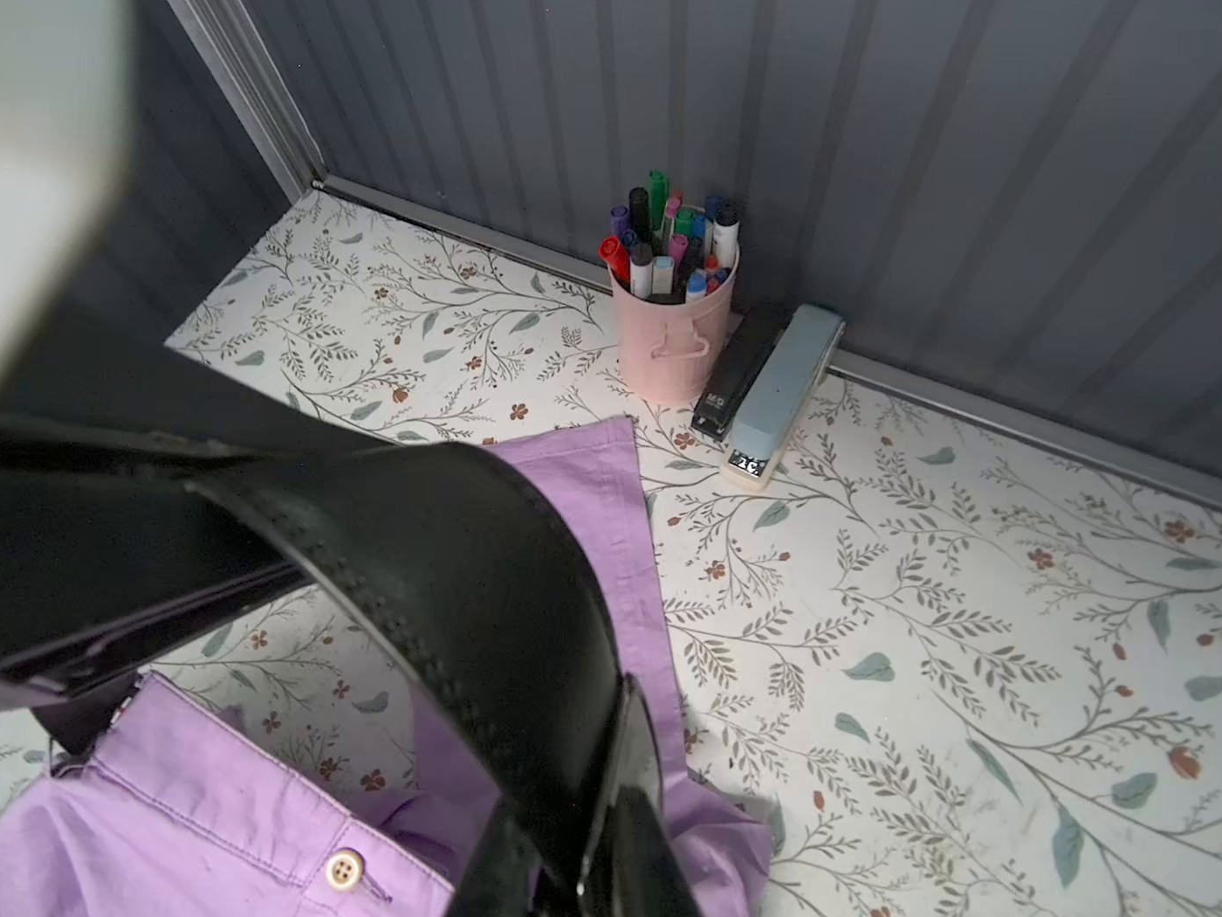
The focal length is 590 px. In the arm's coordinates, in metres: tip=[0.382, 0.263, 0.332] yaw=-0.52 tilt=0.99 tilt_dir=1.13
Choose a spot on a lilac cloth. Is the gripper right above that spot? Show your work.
Lilac cloth: at (158, 902)
Going straight down, the gripper lands at: (581, 821)
Gap right in the picture ≈ -0.198 m
Gap up in the picture ≈ -0.023 m
Picture right, in the arm's axes = (cos(yaw), sin(yaw)) = (cos(-0.52), sin(-0.52)) = (0.868, -0.497)
Picture up, in the arm's axes = (-sin(yaw), cos(yaw)) = (0.497, 0.868)
Move = gap right · picture right + gap up · picture up = -0.198 · (0.868, -0.497) + (-0.023) · (0.497, 0.868) = (-0.183, 0.078) m
Target = tip + move = (0.382, 0.263) + (-0.183, 0.078) = (0.199, 0.341) m
Distance to move = √((-0.183)² + 0.078²) = 0.199 m
Lined up (within 0.02 m)? 0.199 ≥ 0.02, so no
